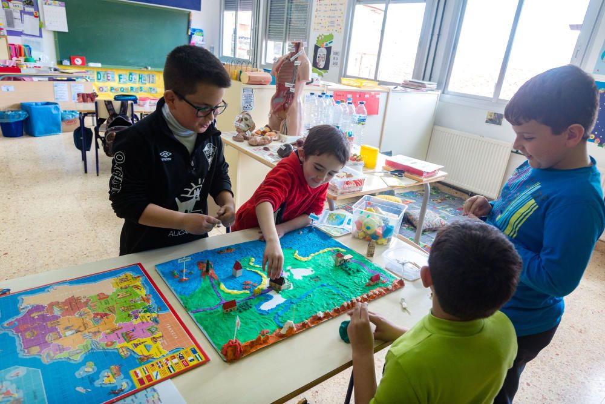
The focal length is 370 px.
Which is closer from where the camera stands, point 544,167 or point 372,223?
point 544,167

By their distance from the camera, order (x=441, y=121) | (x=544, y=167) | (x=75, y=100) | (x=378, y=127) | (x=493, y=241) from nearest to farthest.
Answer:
1. (x=493, y=241)
2. (x=544, y=167)
3. (x=378, y=127)
4. (x=441, y=121)
5. (x=75, y=100)

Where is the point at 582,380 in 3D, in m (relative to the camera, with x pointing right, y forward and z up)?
(1.41, 1.89, -0.90)

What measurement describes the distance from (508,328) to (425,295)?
36 centimetres

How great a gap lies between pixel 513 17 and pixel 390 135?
1674 millimetres

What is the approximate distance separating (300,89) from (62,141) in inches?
153

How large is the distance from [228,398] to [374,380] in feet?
1.05

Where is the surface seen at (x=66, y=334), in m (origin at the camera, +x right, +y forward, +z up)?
(-0.52, 0.83, -0.29)

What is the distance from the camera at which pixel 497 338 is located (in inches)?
29.9

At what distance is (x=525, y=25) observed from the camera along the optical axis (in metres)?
3.76

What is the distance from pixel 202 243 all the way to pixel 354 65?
15.2ft

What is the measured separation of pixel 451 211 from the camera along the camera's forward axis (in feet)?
12.8

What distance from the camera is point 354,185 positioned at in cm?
201

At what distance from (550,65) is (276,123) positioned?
2.88 m

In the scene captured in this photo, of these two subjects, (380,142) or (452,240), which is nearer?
(452,240)

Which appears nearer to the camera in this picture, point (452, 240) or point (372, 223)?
point (452, 240)

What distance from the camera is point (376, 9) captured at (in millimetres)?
4902

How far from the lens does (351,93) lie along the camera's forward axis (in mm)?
3191

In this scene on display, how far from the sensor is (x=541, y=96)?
919 millimetres

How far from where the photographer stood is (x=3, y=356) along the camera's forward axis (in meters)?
0.76

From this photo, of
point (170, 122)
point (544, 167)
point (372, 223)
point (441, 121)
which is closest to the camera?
point (544, 167)

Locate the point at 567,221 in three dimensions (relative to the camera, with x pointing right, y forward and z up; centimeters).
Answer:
(65, 91, -5)

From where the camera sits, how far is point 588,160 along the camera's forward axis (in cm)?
97
